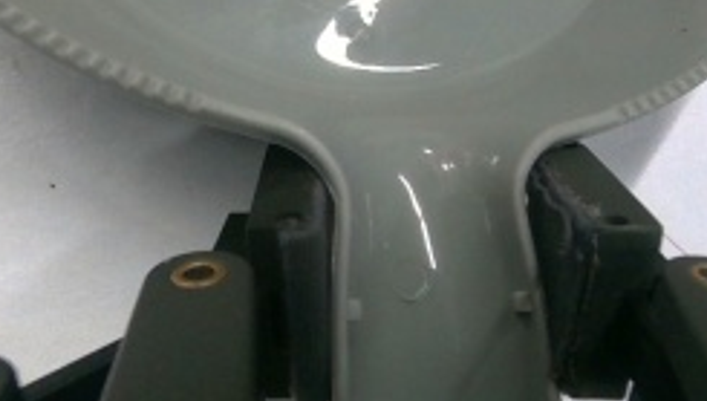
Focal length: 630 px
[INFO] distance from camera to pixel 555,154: 9.6 cm
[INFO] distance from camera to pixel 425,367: 8.5 cm
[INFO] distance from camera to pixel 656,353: 7.3 cm
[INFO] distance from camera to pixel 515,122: 10.2 cm
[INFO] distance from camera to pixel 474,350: 8.5 cm
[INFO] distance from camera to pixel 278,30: 11.2 cm
